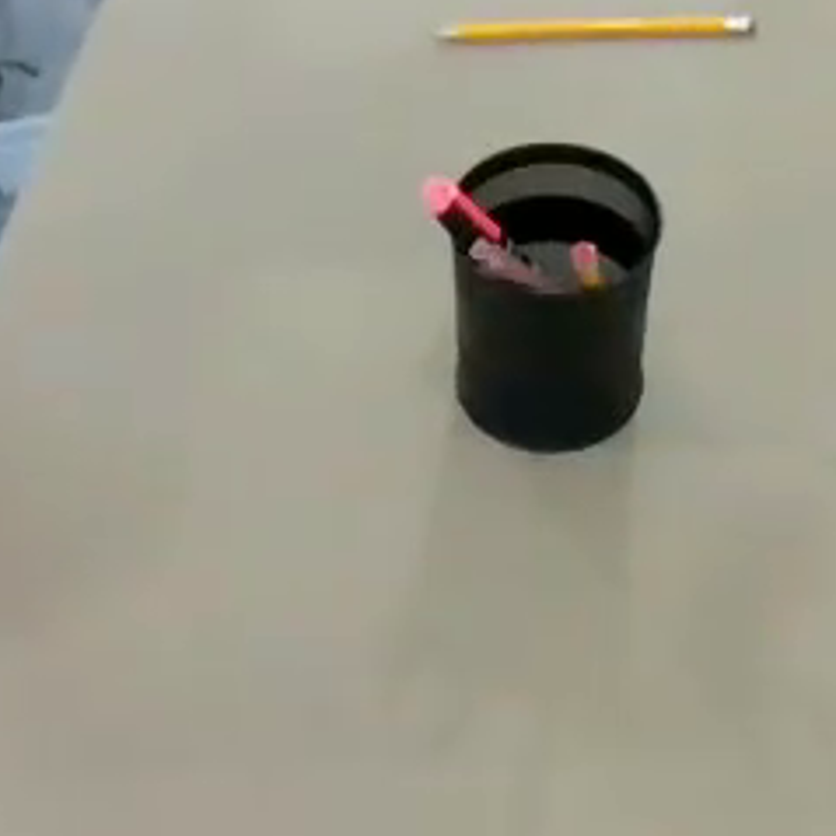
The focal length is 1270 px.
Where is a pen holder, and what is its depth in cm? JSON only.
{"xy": [543, 355], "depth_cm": 47.7}
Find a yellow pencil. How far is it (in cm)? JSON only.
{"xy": [634, 22], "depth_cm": 66.3}
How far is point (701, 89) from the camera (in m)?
0.639
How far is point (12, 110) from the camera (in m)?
2.176
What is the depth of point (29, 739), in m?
0.487
